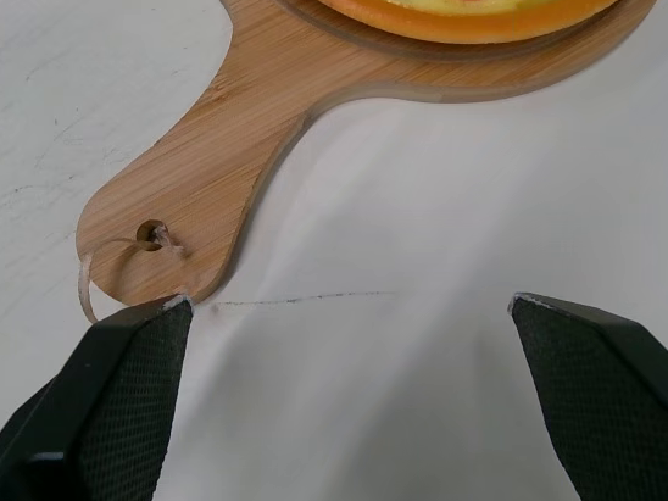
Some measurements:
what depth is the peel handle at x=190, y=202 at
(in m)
The peel handle at x=190, y=202 lies at roughly 0.141 metres from the camera.
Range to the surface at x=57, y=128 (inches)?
The depth of the surface at x=57, y=128 is 5.9 inches.
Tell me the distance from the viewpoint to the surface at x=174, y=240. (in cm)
The distance between the lens and the surface at x=174, y=240 is 13.8 centimetres.
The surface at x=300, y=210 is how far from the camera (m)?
Measured from the camera, the surface at x=300, y=210 is 0.145 metres away.
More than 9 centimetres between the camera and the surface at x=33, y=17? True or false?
true
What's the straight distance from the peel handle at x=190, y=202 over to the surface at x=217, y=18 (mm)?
As the crow flies, the peel handle at x=190, y=202 to the surface at x=217, y=18 is 68 millimetres.
